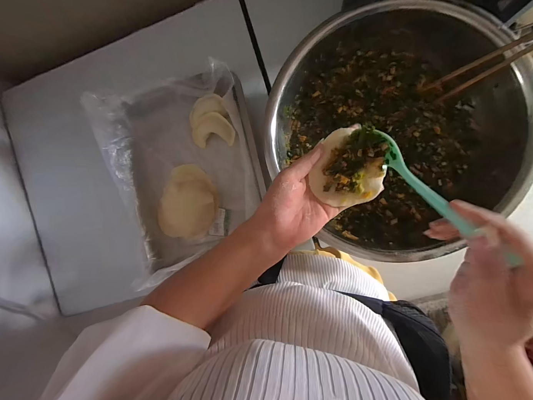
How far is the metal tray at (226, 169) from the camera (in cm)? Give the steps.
Opposite edges: (164, 85), (206, 249)
Actual span ≈ 32.4 cm
Apparent span = √((206 − 164)² + (249 − 85)²) = 169 px
Focal length ≈ 230 px
Depth = focal length × actual span / apparent span = 230 × 32.4 / 169 = 44.1 cm
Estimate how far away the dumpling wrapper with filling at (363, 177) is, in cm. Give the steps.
Opposite edges: (342, 127), (342, 210)
Actual span ≈ 9.1 cm
Apparent span = 210 − 127 = 83 px
Depth = focal length × actual span / apparent span = 230 × 9.1 / 83 = 25.2 cm
